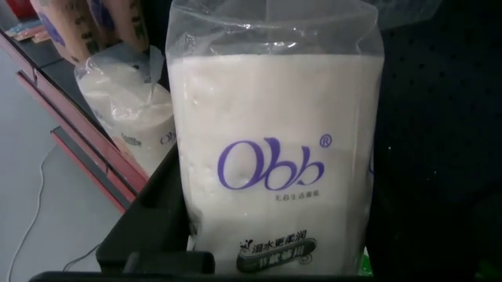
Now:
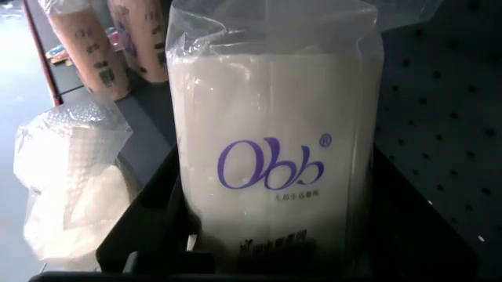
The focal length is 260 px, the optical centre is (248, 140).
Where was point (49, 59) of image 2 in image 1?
[13, 38]
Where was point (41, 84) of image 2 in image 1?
[11, 61]
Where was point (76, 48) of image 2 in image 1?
[65, 20]
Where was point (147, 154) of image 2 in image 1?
hidden
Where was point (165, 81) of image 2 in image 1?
[143, 52]
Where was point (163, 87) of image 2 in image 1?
[140, 56]
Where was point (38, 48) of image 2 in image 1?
out of view
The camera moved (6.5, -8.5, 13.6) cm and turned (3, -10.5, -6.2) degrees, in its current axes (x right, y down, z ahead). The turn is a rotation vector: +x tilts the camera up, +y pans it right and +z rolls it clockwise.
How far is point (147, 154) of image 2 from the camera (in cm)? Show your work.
Match in image 1: hidden, so can't triangulate
Estimated depth ~ 45.5 cm
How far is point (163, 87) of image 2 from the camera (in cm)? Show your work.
Match in image 1: (140, 56)
Lens distortion: small
Without the rotation = (140, 56) rotated by (-3, 10.5, 6.2) degrees = (202, 67)
Disparity in x = 202 - 163 = 39 px
Pixels from centre = 202 - 248 = -46 px
Depth = (focal length * move right - pixels from centre * move ahead) / disparity = (260 * 6.5 - (-46) * 13.6) / 39 = (1690 - (-625.6)) / 39 = 2315.6 / 39 = 59.4 cm
